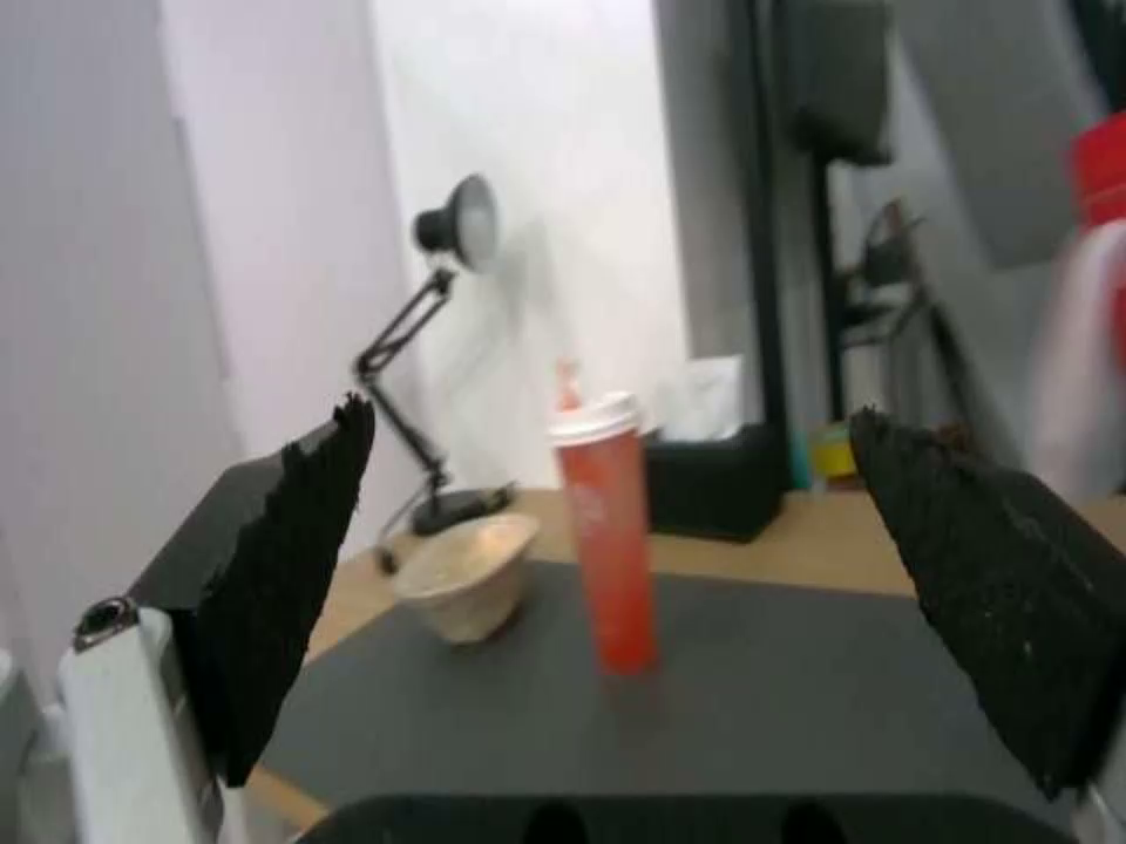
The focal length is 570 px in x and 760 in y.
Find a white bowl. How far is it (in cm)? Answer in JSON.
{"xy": [463, 587], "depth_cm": 57.5}
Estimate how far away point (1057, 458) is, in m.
0.306
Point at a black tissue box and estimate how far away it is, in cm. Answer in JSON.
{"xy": [713, 490], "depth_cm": 75.1}
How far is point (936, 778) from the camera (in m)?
0.361
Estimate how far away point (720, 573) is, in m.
0.671
